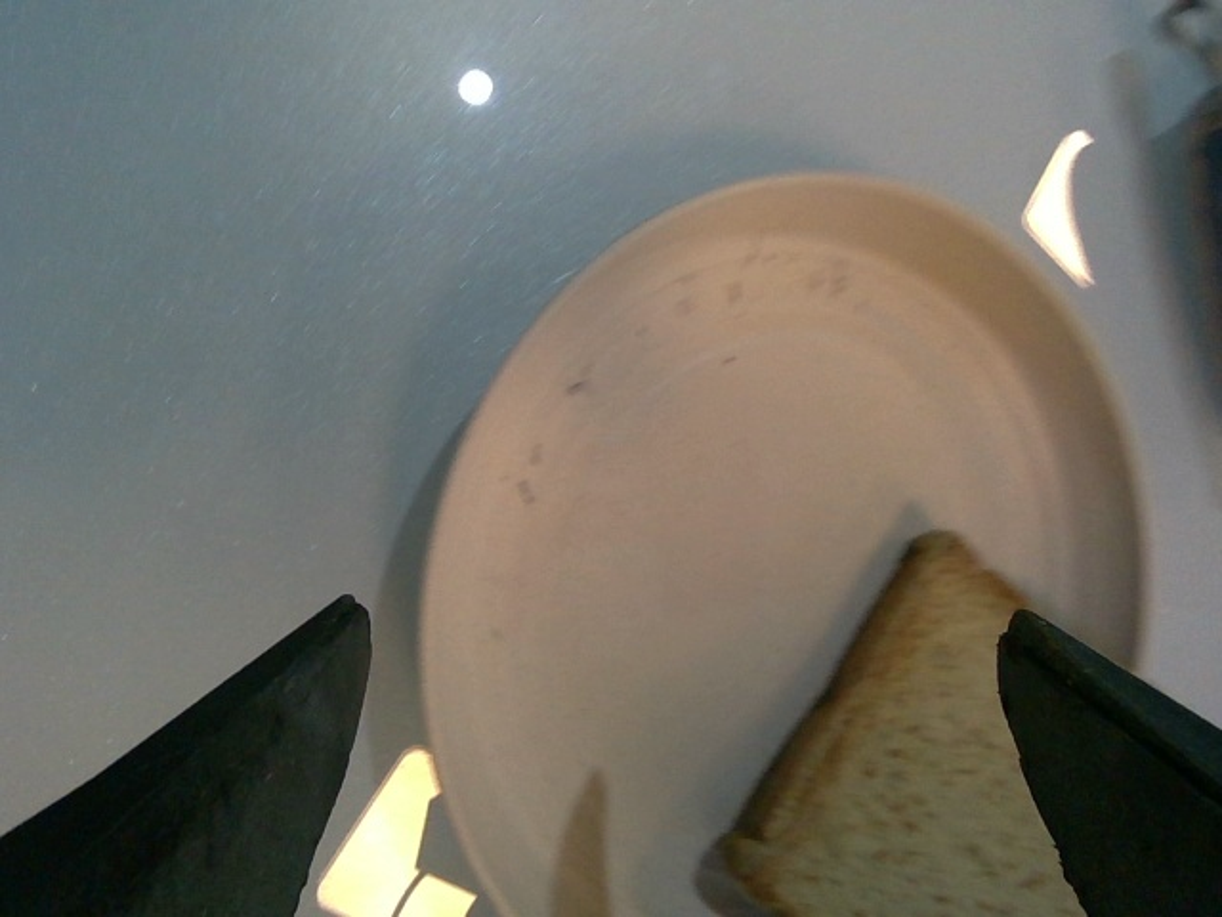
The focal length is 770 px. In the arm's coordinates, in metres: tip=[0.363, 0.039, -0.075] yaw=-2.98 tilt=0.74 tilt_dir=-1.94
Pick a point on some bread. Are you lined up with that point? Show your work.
Bread: at (892, 807)
Spot straight below the gripper: (487, 588)
Offset right in the image ≈ 0.100 m
Offset up in the image ≈ -0.054 m
Image right, in the arm's axes = (cos(yaw), sin(yaw)) = (cos(-2.98), sin(-2.98)) = (-0.987, -0.161)
Image up, in the arm's axes = (-sin(yaw), cos(yaw)) = (0.161, -0.987)
Move = offset right × image right + offset up × image up = 0.100 × (-0.987, -0.161) + (-0.054) × (0.161, -0.987) = (-0.107, 0.037) m
New position = tip + move = (0.363, 0.039) + (-0.107, 0.037) = (0.256, 0.076) m
Distance to move = √((-0.107)² + 0.037²) = 0.113 m
Lined up (within 0.02 m)? 0.113 ≥ 0.02, so no
